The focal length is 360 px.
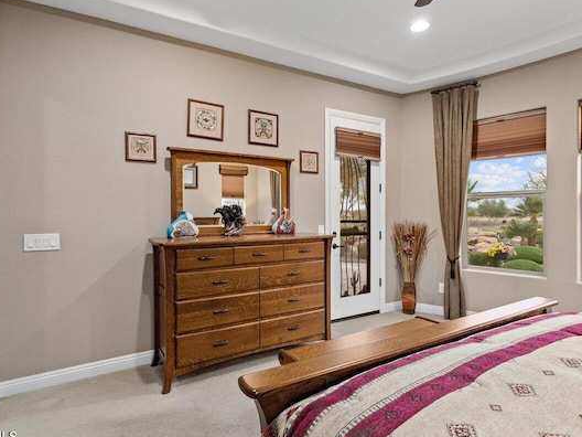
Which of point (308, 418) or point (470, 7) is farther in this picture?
point (470, 7)

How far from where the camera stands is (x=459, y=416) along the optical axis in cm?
96

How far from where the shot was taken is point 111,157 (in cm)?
290

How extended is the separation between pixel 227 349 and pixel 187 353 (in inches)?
11.9

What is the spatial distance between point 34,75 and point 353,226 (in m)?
3.33

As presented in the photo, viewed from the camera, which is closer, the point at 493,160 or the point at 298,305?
the point at 298,305

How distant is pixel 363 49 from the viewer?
147 inches

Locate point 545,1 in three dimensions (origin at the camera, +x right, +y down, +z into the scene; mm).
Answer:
(2008, -1711, 2879)

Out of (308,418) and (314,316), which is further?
(314,316)

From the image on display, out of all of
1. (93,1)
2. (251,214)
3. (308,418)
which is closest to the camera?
(308,418)

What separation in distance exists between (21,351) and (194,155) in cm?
197

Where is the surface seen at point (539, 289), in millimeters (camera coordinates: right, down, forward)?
(2530, 725, 3674)

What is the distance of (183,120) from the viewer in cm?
320

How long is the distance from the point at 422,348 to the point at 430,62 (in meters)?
3.50

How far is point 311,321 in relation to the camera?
3182 millimetres

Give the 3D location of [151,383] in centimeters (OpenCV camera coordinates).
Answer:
(-104, 123, 268)

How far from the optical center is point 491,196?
13.5 ft

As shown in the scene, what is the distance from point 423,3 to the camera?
2.17 m

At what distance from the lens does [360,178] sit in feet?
14.5

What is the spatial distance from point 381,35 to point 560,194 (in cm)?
232

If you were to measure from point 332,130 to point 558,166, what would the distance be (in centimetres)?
228

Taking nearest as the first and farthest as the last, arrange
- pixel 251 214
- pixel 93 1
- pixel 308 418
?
pixel 308 418, pixel 93 1, pixel 251 214

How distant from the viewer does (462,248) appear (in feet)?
14.2
